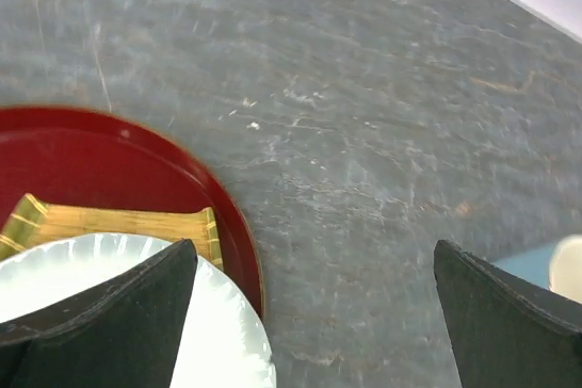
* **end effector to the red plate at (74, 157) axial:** 15.0 centimetres.
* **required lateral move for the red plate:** Left.
